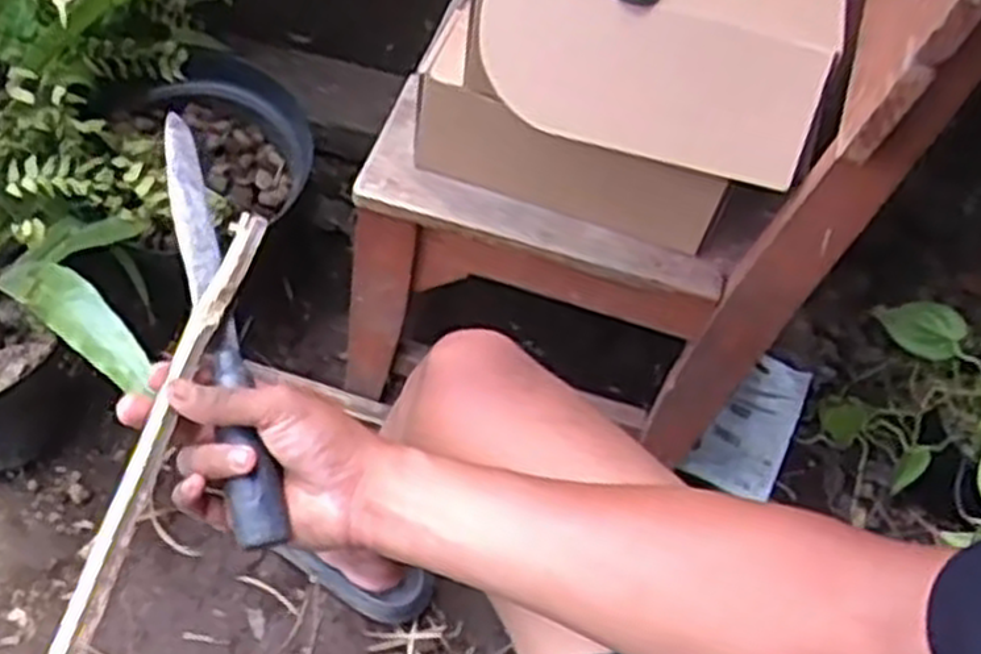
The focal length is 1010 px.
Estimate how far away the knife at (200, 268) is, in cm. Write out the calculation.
Edge pixels: (176, 114), (267, 549)
True size across the line of sight: about 24.8 cm
Size in pixels = sqrt((267 - 176)^2 + (549 - 114)^2) = 444 px
Depth = focal length * true size / size in pixels = 1010 * 24.8 / 444 = 56.4 cm
